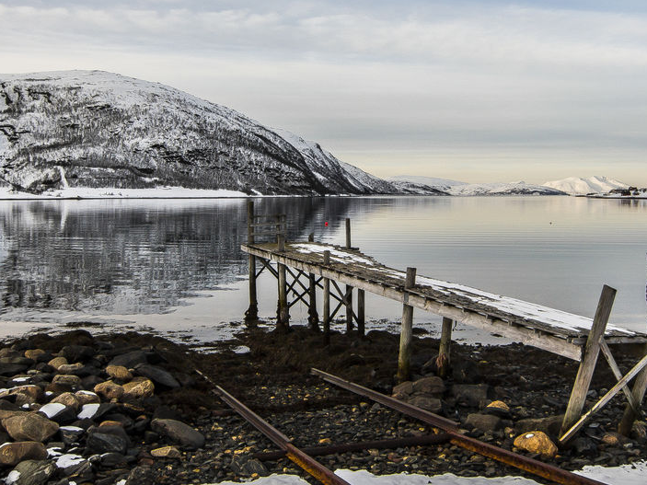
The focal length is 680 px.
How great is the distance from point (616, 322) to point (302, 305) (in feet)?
45.6

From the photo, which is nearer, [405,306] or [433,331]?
[405,306]

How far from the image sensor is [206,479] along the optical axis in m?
10.2

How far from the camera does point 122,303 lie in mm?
32814

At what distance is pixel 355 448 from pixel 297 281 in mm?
18903

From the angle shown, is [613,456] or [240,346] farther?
[240,346]

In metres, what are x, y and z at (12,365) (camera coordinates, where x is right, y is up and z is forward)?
(-6.88, -2.71, 15.29)

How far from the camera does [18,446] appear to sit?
1048 cm

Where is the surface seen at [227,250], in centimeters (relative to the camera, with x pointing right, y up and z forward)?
(-790, -65, 5620)

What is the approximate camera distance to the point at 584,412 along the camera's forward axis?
41.5 feet

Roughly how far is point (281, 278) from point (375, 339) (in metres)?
4.98

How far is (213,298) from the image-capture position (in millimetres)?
33836

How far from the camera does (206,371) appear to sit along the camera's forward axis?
18434mm

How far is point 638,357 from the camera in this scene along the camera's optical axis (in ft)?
67.2

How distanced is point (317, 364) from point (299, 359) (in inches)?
40.6

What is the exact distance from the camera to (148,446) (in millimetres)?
11439

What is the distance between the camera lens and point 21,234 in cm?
7239

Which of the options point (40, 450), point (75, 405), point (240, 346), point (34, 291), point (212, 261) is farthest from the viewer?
point (212, 261)

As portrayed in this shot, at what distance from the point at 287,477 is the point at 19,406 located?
551 cm

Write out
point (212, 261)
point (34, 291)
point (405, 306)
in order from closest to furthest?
point (405, 306) → point (34, 291) → point (212, 261)

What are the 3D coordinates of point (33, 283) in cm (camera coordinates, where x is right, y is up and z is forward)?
(-1626, -229, 3840)

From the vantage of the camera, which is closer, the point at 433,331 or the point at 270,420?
the point at 270,420

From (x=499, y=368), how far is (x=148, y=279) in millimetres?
26092
